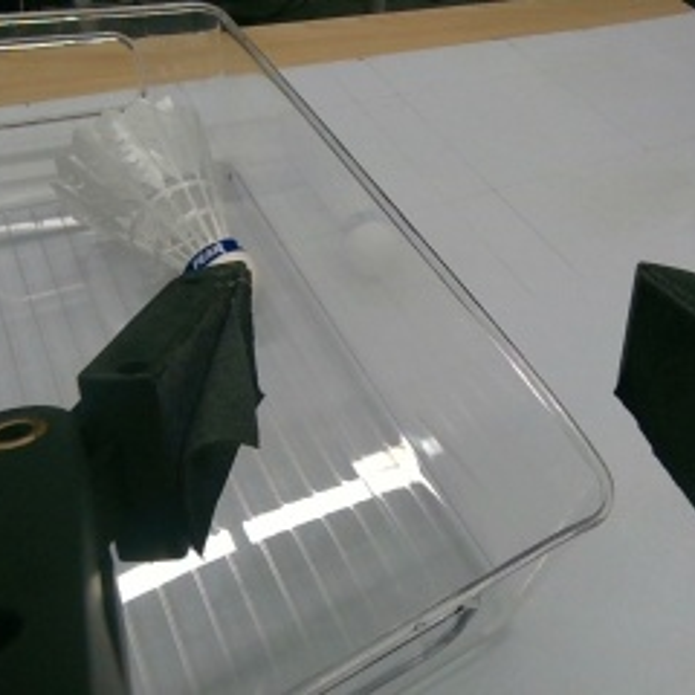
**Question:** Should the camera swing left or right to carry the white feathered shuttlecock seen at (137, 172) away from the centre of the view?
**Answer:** right

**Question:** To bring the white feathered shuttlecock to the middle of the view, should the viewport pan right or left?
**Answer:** left

